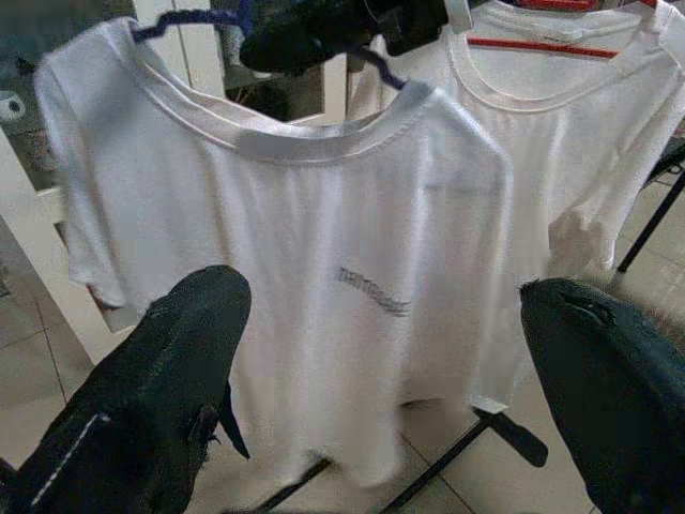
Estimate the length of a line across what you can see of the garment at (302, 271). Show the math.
Actual size ~ 35.6 cm
Edge pixels: (67, 221), (489, 311)
Size in the image = sqrt((489 - 67)**2 + (311 - 221)**2) = 431 px
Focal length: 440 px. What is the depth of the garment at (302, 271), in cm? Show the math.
Depth = focal length * actual size / size in the image = 440 * 35.6 / 431 = 36.3 cm
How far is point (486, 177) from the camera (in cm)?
29.9
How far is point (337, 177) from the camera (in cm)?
30.9
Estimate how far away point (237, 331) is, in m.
0.094
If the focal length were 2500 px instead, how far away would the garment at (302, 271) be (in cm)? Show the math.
Depth = focal length * actual size / size in the image = 2500 * 35.6 / 431 = 206.5 cm
